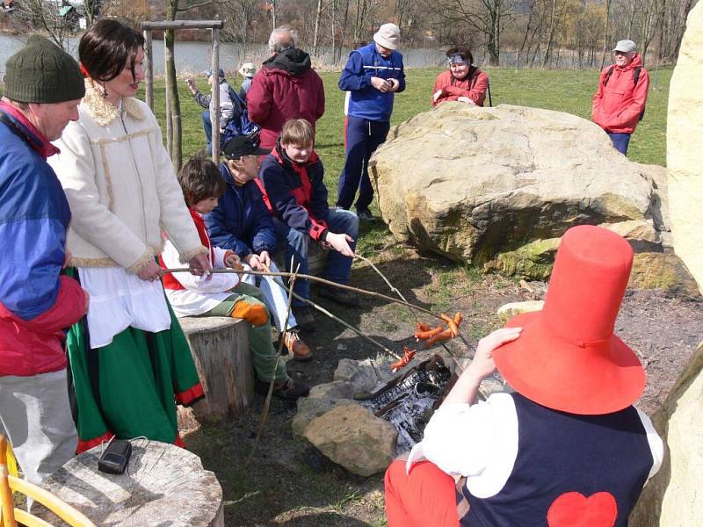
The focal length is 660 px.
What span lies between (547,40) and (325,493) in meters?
34.4

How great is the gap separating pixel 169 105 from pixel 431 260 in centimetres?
266

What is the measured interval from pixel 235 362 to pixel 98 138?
1.45 meters

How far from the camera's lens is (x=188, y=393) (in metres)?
2.85

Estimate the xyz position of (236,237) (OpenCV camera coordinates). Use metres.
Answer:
(-0.73, -0.17, 4.20)

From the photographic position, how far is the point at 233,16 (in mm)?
24594

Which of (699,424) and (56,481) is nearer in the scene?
(699,424)

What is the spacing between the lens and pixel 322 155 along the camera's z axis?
30.1ft

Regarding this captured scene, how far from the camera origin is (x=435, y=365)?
11.4 feet

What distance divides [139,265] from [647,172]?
15.3ft

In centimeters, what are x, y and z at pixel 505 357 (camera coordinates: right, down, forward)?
(39, 24, 166)

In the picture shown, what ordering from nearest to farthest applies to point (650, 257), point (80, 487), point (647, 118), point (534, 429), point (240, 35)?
point (534, 429) < point (80, 487) < point (650, 257) < point (647, 118) < point (240, 35)

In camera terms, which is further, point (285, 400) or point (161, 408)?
point (285, 400)

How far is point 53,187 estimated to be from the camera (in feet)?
6.88

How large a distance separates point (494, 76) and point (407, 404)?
18.4 metres

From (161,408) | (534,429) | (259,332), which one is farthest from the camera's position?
(259,332)

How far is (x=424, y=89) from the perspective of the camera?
16719mm

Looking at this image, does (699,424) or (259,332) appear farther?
(259,332)

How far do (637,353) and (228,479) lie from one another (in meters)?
2.39

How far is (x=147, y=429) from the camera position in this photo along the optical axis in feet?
8.34

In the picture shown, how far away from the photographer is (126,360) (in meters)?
2.50

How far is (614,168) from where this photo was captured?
16.6 ft

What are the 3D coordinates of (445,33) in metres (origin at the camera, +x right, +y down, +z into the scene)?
(4.73, -11.62, 33.22)
